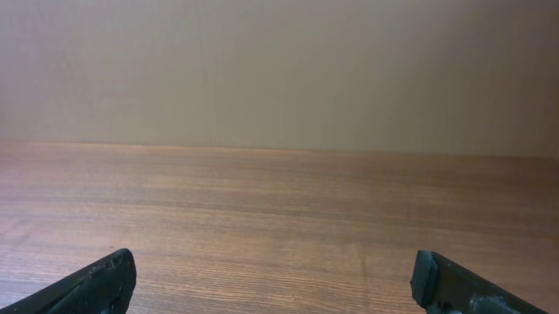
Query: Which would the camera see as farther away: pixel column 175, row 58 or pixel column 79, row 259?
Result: pixel column 175, row 58
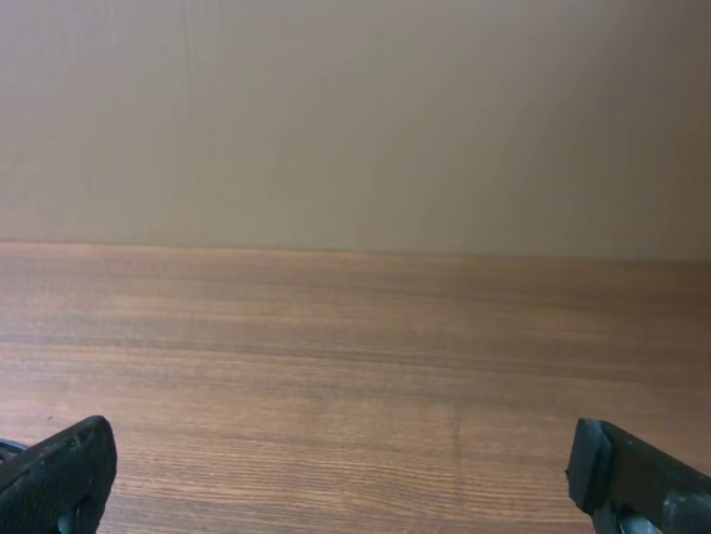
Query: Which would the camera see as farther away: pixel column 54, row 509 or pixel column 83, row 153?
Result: pixel column 83, row 153
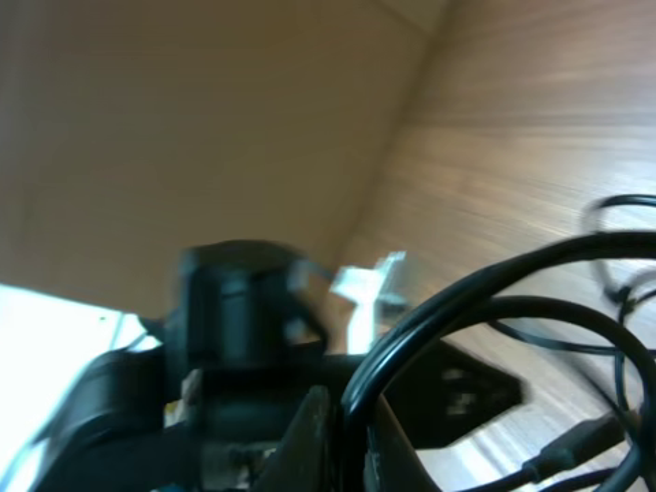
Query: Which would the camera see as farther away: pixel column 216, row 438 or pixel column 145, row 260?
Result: pixel column 145, row 260
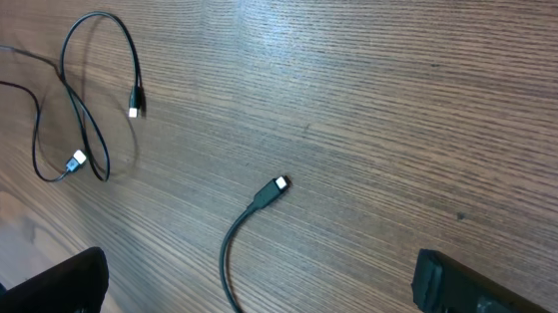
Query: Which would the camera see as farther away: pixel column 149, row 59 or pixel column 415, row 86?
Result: pixel column 149, row 59
